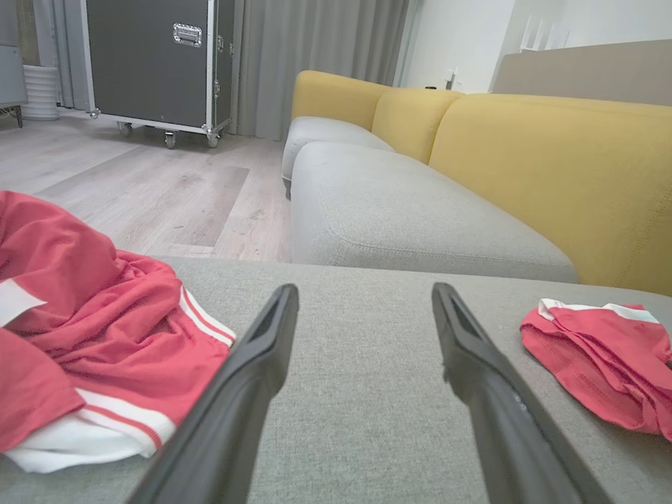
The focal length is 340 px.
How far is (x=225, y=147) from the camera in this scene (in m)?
2.73

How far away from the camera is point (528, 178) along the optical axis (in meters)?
0.93

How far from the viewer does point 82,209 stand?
4.321 ft

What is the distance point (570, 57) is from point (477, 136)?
48.1cm

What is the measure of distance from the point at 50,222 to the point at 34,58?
3206mm

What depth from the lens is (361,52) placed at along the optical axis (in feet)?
10.74

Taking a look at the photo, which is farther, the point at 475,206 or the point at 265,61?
the point at 265,61

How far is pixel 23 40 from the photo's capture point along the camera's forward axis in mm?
2385

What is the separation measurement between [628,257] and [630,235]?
0.04m

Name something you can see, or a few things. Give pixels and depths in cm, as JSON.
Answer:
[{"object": "wheeled black case", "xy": [152, 64], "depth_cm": 217.0}]

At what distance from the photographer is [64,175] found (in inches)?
63.60

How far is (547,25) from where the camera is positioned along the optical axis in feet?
5.27

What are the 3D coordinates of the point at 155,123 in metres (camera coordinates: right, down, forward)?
(-1.156, -0.823, 2.302)

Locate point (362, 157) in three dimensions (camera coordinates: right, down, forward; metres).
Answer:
(0.096, -0.327, 1.195)

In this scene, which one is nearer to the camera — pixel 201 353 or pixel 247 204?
pixel 201 353

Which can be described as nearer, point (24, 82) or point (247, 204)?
point (247, 204)

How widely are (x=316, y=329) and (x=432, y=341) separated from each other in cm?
9.8

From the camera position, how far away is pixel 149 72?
219.0 centimetres
